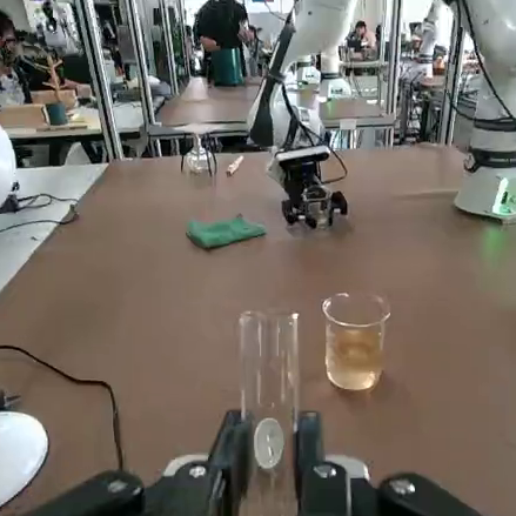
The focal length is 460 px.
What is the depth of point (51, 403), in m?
0.536
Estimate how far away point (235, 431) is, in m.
0.134
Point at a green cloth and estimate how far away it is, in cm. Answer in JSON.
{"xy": [222, 233], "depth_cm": 94.5}
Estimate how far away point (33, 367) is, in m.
0.595
